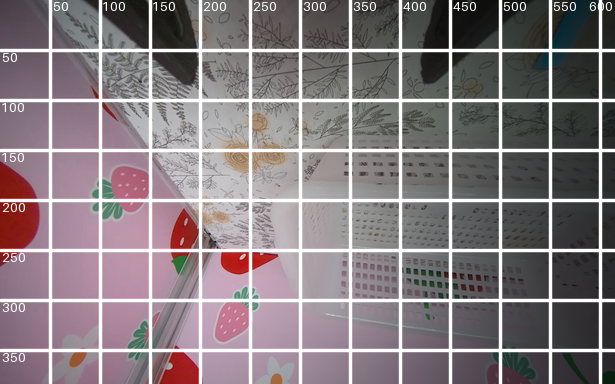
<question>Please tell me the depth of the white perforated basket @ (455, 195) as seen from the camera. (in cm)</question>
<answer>12.5</answer>
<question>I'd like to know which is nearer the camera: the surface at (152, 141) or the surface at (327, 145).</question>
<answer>surface at (327, 145)</answer>
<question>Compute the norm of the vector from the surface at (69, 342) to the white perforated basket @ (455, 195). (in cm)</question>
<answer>42.0</answer>
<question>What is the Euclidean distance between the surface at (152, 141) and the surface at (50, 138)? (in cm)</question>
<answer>9.1</answer>
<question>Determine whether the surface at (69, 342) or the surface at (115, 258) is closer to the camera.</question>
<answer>surface at (69, 342)</answer>
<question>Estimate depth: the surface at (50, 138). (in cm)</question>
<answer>24.5</answer>
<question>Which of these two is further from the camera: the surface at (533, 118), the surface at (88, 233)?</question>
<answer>surface at (88, 233)</answer>
